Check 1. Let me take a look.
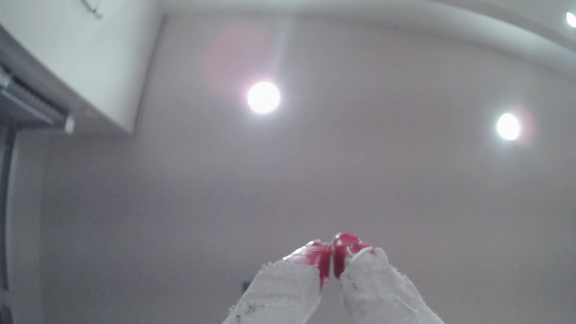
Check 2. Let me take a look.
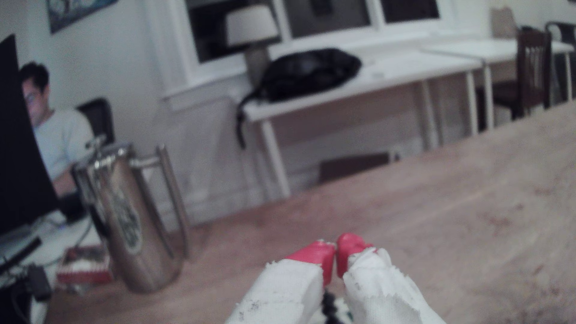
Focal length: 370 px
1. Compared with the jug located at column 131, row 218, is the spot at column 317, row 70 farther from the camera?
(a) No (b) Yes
b
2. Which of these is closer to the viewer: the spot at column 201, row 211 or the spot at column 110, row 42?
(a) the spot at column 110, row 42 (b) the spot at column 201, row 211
a
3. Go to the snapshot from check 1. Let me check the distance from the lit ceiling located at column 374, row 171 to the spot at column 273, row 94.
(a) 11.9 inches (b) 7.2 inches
a
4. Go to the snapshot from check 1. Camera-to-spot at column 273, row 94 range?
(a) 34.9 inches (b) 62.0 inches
a
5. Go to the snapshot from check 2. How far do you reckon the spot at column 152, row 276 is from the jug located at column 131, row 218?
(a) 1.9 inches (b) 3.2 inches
b
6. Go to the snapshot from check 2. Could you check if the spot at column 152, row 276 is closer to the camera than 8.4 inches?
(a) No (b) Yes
a
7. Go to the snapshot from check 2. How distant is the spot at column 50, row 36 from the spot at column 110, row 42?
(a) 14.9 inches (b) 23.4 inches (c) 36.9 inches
a
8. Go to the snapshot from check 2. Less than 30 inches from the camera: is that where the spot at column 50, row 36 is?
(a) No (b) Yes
a
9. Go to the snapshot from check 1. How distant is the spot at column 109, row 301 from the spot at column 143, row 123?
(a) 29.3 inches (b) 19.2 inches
b
